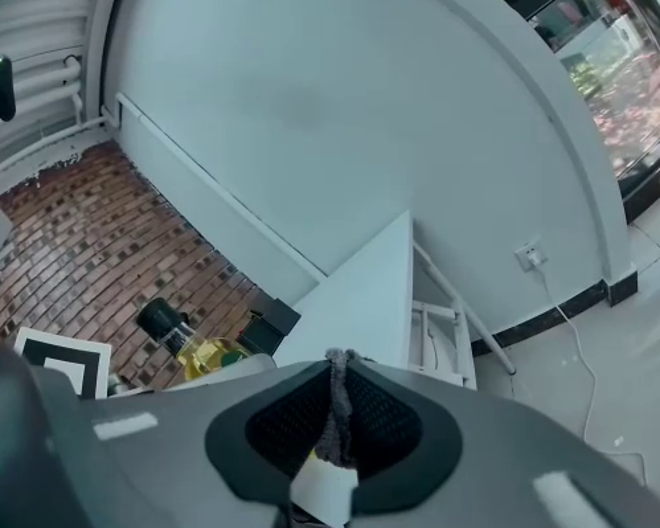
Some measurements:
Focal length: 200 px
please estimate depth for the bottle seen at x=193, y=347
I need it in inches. 6.3 in.
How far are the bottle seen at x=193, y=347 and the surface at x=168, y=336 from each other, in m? 0.025 m.
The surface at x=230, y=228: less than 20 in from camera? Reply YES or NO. NO.
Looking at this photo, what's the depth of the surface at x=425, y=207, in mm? 492 mm.
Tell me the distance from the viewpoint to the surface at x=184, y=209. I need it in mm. 923 mm.
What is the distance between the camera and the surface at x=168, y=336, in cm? 15.1 cm.
